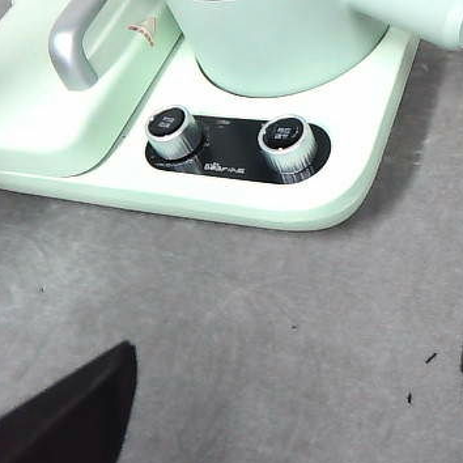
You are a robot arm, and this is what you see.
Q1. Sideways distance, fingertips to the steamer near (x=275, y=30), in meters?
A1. Left: 0.014 m

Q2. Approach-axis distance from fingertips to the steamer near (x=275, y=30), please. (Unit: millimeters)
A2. 271 mm

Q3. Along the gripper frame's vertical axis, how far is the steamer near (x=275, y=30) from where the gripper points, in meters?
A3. Up: 0.049 m

